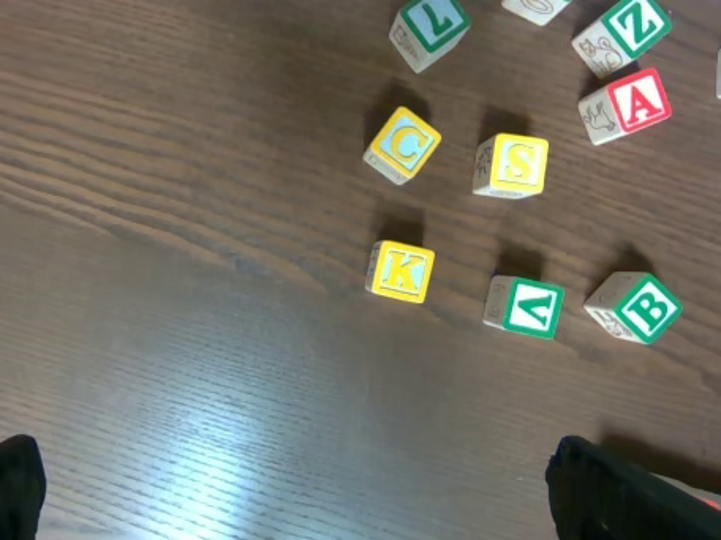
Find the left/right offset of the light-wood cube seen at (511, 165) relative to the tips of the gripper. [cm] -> 12.2 cm to the right
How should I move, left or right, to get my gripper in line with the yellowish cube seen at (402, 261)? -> right
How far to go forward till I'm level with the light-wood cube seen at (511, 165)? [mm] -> 213 mm
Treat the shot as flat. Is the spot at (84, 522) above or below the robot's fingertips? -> below
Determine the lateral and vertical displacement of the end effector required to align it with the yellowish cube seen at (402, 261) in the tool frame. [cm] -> 6.2 cm to the right, then 4.1 cm down
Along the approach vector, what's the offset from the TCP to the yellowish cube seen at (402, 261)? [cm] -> 19.1 cm
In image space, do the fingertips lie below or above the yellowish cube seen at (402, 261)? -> below
